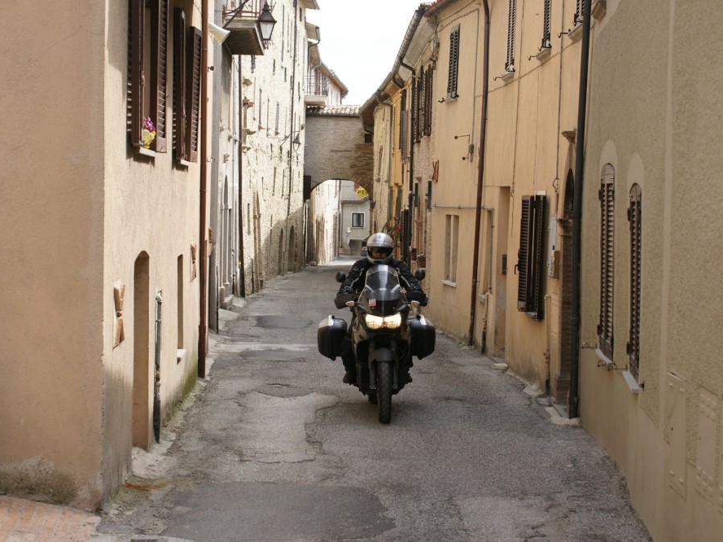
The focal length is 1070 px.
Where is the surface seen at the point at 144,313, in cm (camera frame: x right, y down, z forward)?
(-181, 36, 899)

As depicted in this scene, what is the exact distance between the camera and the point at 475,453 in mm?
9284

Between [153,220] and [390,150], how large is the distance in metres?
26.9

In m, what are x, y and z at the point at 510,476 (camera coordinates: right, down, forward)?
(1.18, 1.63, 8.49)

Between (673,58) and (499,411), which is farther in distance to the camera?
(499,411)

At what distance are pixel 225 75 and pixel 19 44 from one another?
1652cm

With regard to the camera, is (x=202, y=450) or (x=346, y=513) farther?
(x=202, y=450)

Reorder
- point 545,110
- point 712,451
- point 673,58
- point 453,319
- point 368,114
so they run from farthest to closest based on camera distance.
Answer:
1. point 368,114
2. point 453,319
3. point 545,110
4. point 673,58
5. point 712,451

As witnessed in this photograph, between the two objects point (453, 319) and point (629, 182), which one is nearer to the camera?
point (629, 182)

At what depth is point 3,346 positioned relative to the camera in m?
6.87

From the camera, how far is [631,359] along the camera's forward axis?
318 inches

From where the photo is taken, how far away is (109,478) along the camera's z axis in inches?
282

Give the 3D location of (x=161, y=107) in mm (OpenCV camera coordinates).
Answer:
(-1715, -1408, 9221)

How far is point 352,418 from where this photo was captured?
10.8 meters

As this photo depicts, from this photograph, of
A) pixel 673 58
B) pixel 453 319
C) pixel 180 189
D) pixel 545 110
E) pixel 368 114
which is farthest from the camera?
pixel 368 114

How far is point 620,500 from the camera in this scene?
7743 millimetres

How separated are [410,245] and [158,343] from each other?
18000mm

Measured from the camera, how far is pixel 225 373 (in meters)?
13.7

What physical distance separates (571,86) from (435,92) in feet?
38.3

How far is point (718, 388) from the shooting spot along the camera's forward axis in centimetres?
521

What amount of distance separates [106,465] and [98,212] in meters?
1.65

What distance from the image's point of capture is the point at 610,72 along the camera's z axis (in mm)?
9313

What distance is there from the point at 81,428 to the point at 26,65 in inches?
91.5
